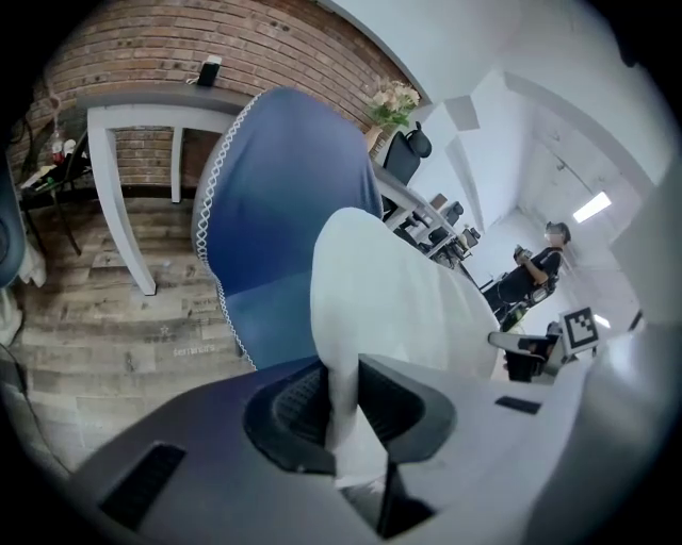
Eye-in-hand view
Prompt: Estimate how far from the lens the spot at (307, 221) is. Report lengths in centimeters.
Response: I'd estimate 33.2 cm.

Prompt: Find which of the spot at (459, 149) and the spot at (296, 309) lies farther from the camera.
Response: The spot at (459, 149) is the more distant one.

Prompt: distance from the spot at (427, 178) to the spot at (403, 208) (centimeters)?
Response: Estimated: 141.6 cm.

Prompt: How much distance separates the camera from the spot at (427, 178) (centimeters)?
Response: The camera is 165.4 cm from the spot at (427, 178).

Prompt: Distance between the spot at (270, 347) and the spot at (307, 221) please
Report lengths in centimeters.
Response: Best guess: 28.3 cm.

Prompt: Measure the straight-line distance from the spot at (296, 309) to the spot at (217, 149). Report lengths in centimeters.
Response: 37.0 cm or so.

